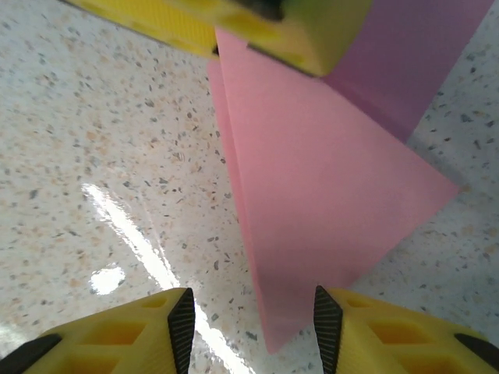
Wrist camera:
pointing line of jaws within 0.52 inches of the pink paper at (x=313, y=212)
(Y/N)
N
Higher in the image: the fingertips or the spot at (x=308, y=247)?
the spot at (x=308, y=247)
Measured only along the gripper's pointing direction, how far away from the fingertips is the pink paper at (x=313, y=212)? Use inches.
1.5
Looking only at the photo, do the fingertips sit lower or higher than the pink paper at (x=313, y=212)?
lower
